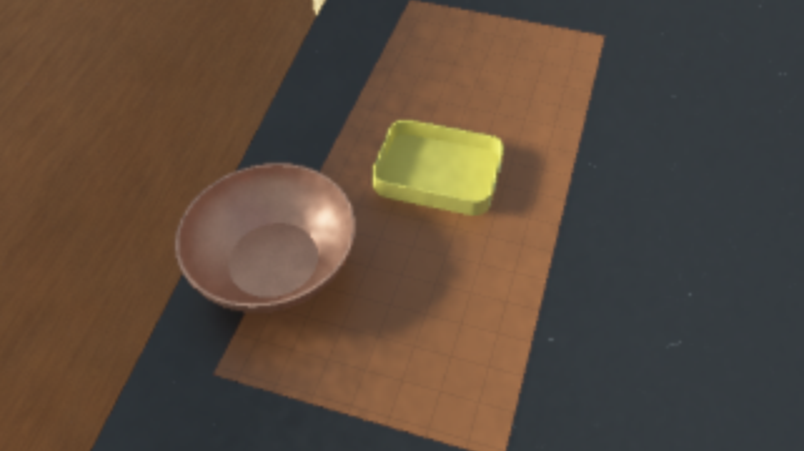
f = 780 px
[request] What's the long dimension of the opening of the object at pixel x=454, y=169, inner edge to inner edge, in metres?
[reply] 0.11
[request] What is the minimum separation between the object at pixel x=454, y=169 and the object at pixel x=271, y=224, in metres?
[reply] 0.05
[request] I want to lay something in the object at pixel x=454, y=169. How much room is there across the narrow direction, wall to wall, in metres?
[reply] 0.08
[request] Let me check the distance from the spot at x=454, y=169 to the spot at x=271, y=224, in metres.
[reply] 0.19
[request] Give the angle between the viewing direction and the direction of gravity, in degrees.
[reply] 37
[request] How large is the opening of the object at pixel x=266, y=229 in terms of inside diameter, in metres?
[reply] 0.15
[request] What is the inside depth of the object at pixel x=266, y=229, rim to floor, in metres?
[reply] 0.04
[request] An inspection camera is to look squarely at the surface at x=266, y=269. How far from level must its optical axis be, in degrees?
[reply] 90
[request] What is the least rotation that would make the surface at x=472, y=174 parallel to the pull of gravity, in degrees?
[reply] 90
